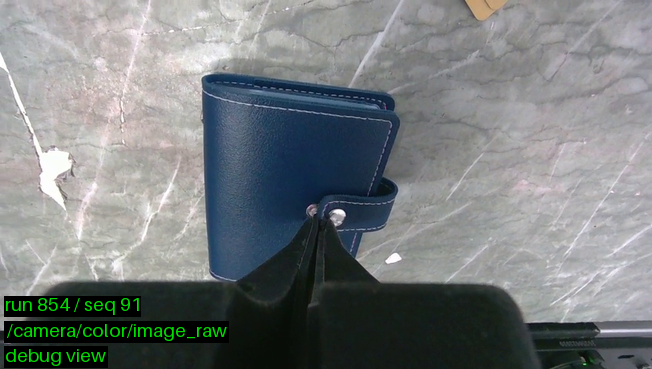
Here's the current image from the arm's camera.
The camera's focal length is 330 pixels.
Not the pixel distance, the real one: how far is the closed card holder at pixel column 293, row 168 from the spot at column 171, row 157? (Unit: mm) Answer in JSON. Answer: {"value_mm": 57}
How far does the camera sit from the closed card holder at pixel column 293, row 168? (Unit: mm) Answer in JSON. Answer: {"value_mm": 137}
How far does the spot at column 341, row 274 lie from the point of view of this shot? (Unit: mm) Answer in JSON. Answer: {"value_mm": 84}
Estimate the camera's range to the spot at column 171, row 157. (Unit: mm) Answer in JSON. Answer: {"value_mm": 148}
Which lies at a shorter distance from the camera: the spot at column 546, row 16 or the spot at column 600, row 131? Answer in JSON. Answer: {"value": "spot at column 546, row 16"}
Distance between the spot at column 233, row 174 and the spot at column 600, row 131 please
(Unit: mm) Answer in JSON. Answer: {"value_mm": 176}
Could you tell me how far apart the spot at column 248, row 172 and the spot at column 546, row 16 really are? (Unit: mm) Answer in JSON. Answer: {"value_mm": 132}
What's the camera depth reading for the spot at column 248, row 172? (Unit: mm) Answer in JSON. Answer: {"value_mm": 137}
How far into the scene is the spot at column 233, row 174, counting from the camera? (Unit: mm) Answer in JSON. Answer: {"value_mm": 137}
